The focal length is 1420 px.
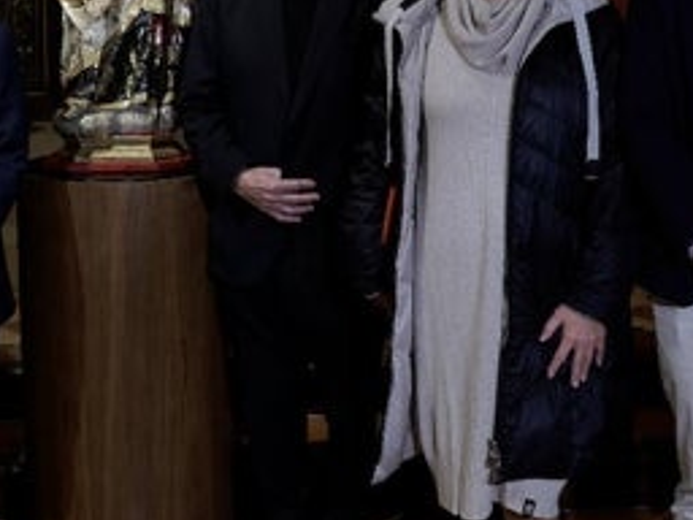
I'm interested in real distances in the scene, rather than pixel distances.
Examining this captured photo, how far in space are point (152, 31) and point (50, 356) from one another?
78 cm

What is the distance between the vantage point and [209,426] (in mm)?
3279

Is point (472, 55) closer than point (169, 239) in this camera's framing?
Yes

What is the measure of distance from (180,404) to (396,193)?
799 millimetres

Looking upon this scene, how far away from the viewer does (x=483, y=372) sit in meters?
2.59

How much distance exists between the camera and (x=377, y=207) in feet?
9.05

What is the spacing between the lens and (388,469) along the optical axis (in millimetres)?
2831

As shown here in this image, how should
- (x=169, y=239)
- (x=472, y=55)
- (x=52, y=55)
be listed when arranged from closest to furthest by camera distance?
(x=472, y=55)
(x=169, y=239)
(x=52, y=55)

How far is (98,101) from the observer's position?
3.20 metres

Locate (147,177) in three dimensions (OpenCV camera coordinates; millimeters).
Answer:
(-438, -181, 3092)

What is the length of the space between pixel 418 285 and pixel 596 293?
34 centimetres

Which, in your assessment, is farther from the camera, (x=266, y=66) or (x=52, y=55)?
(x=52, y=55)

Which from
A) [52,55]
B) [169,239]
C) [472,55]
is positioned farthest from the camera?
[52,55]

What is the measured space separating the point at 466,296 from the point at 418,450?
452mm

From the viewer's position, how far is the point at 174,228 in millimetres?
3127

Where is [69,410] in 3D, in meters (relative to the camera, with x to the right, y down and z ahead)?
(-0.63, 0.34, 3.20)

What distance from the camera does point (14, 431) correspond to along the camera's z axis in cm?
397

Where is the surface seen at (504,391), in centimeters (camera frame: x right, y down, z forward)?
(28, 23, 257)

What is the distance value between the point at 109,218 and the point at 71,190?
0.35ft

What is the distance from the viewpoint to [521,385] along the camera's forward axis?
8.43 feet

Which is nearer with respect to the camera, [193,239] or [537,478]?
[537,478]

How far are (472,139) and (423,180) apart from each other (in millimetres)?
140

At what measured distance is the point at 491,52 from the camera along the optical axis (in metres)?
2.50
